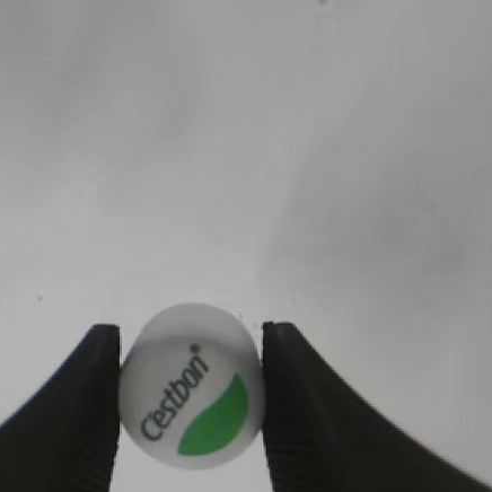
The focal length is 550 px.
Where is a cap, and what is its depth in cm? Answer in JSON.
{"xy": [191, 385], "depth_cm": 10.6}
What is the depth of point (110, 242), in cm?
16.8
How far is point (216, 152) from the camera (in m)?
0.163
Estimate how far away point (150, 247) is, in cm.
16.9
